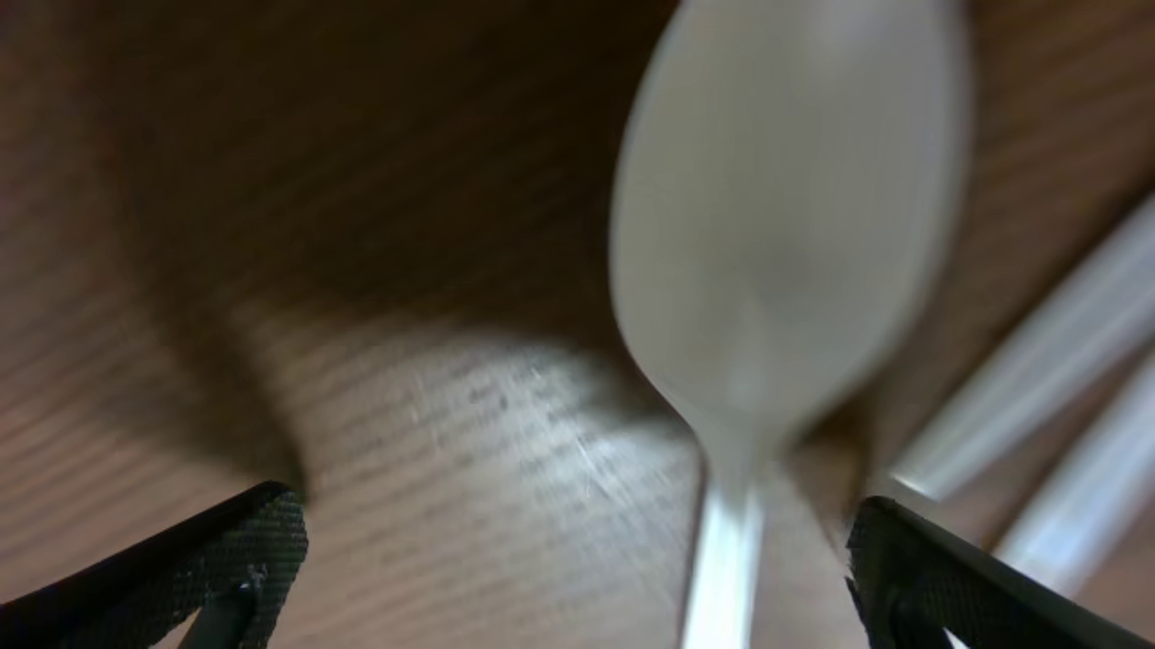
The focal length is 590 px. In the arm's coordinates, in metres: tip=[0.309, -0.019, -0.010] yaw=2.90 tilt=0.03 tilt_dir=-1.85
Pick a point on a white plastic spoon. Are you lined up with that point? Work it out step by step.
White plastic spoon: at (791, 164)
Where the gripper would land: (570, 518)
Gap right in the image ≈ 0.027 m
Gap up in the image ≈ 0.059 m
Image right, in the arm's axes = (cos(yaw), sin(yaw)) = (cos(2.90), sin(2.90)) = (-0.971, 0.239)
Image up, in the arm's axes = (-sin(yaw), cos(yaw)) = (-0.239, -0.971)
Move = gap right * image right + gap up * image up = 0.027 * (-0.971, 0.239) + 0.059 * (-0.239, -0.971) = (-0.040, -0.051) m
Target = tip + move = (0.309, -0.019) + (-0.040, -0.051) = (0.269, -0.070) m
Length of the move = sqrt((-0.040)^2 + (-0.051)^2) = 0.065 m
Lined up (within 0.02 m)? 0.065 >= 0.02, so no
